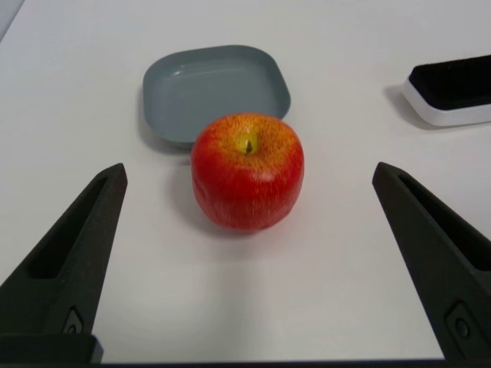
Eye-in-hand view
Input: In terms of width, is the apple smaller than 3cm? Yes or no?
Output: No
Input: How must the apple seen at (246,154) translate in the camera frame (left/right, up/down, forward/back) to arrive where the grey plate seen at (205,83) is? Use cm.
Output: 3.6cm to the left, 9.0cm up, 14.4cm forward
